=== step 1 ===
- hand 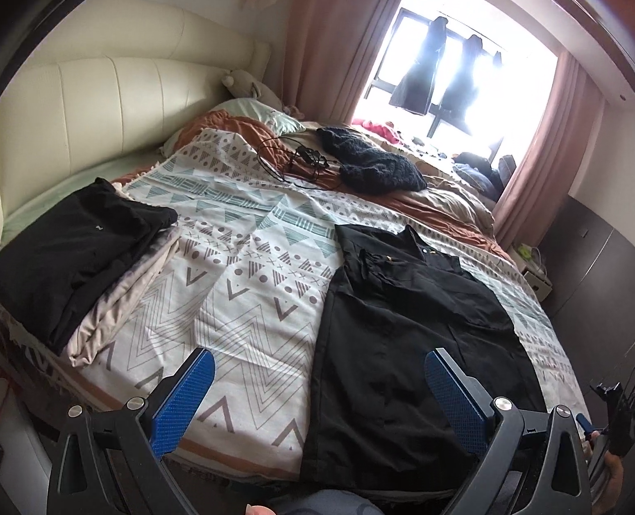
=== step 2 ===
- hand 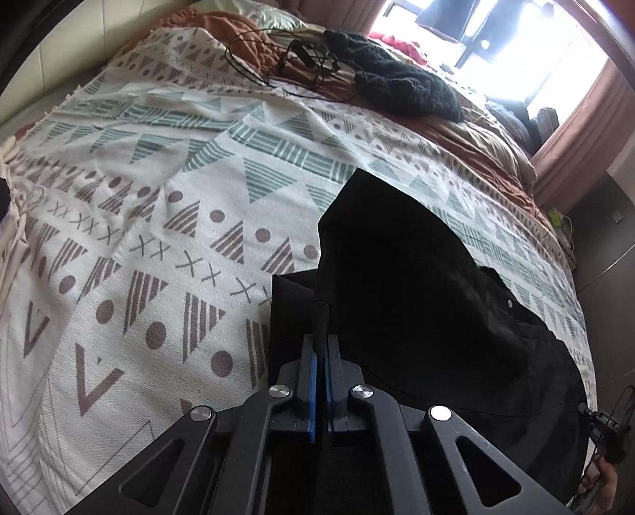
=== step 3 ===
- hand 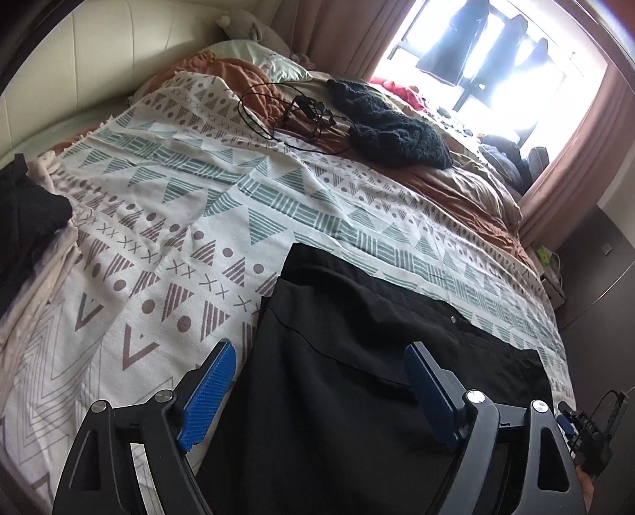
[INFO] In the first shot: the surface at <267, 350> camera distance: 297mm.
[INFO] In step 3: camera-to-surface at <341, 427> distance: 176mm.
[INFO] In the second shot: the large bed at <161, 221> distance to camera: 176mm.
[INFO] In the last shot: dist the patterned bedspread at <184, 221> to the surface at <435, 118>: 1724mm.
